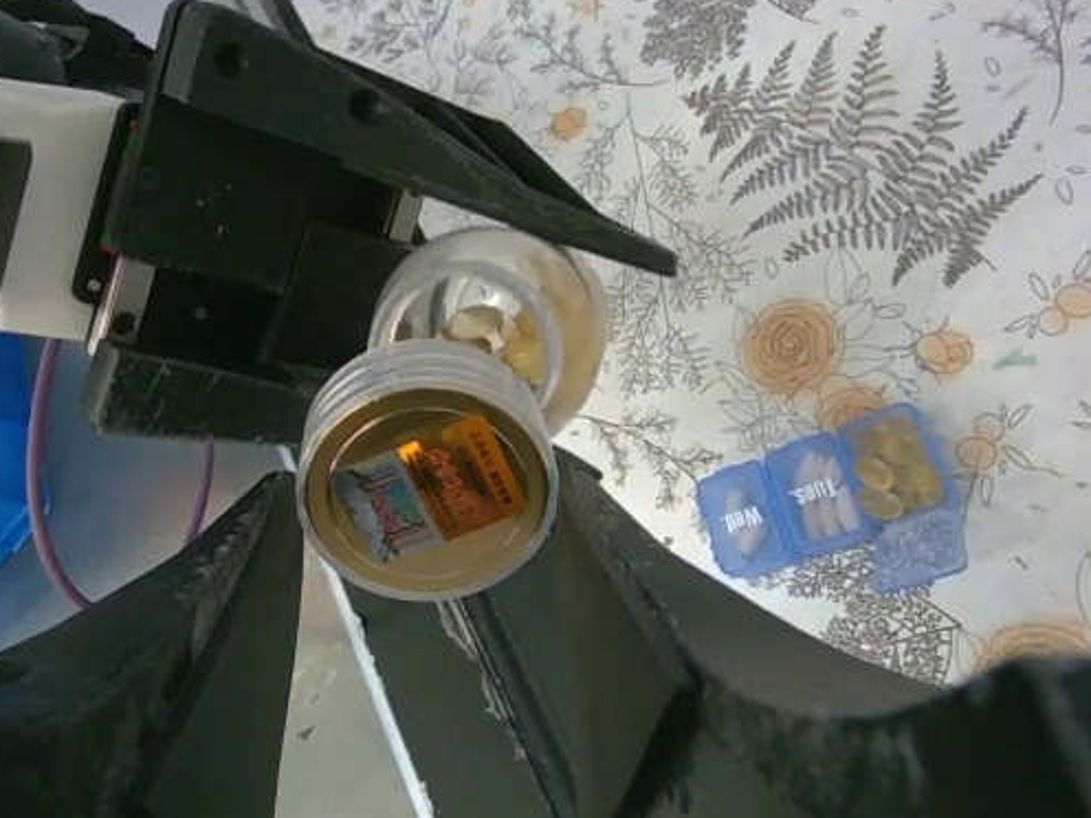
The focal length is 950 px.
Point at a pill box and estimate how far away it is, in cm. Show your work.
Position in the image: (751, 548)
Edge pixels: (723, 472), (763, 574)
Size in pixels = sqrt((763 - 723)**2 + (574 - 472)**2) = 110 px
Real size ~ 4.0 cm
Depth = focal length * real size / size in pixels = 950 * 4.0 / 110 = 34.5 cm
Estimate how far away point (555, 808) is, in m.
0.394
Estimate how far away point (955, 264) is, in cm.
35.1
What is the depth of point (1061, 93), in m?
0.342
